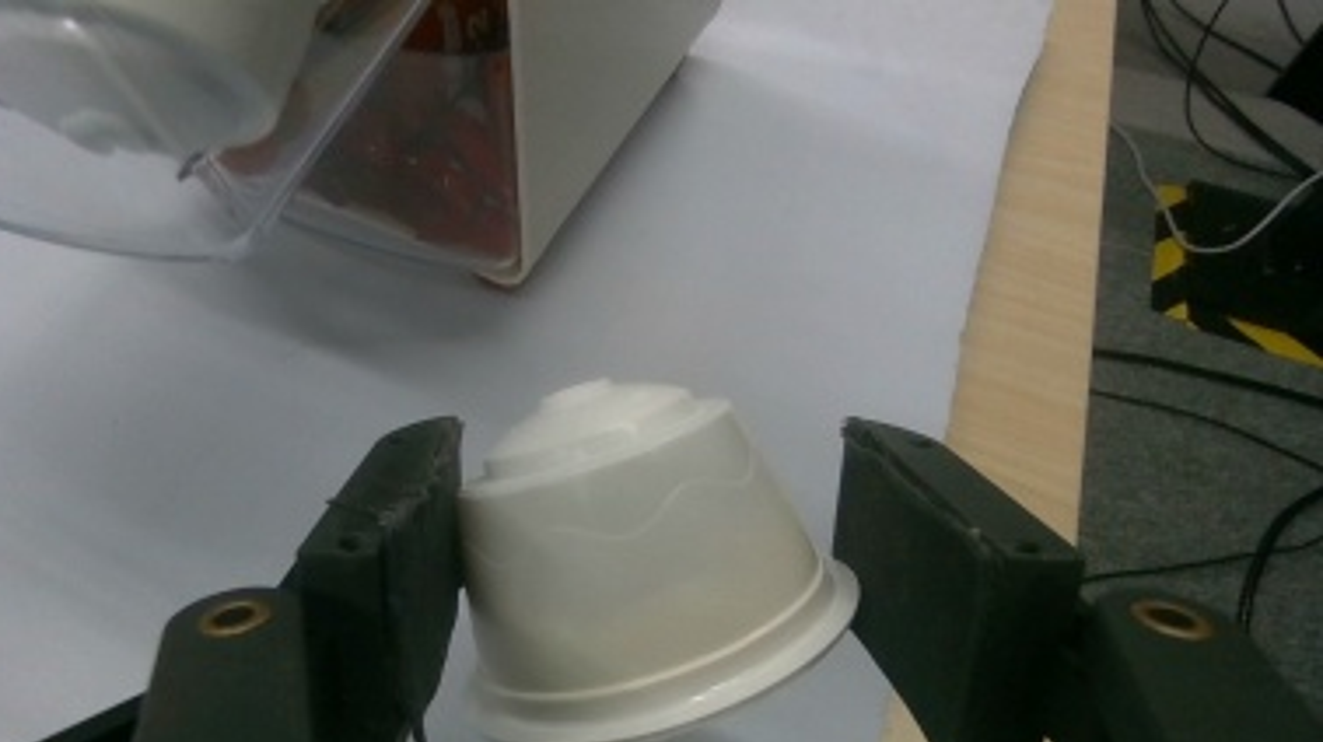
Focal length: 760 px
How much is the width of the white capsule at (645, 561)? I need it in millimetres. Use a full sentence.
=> From the image, the width of the white capsule at (645, 561) is estimated at 41 mm.
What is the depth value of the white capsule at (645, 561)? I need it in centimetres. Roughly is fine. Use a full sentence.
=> The range from the camera to the white capsule at (645, 561) is 8 cm.
